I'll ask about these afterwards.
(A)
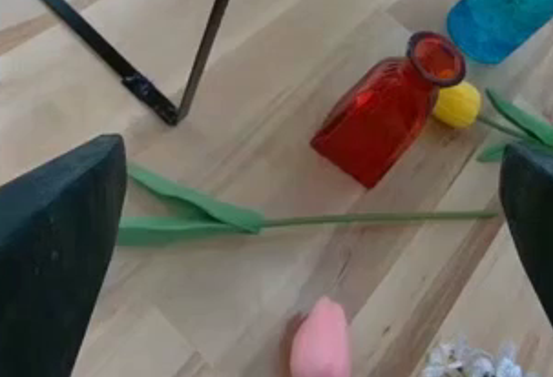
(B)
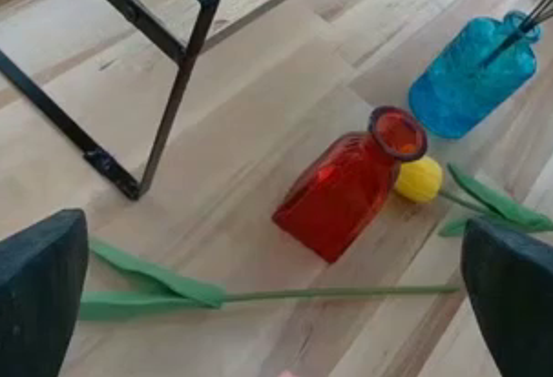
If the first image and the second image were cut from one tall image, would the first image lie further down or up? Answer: down
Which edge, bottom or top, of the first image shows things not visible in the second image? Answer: bottom
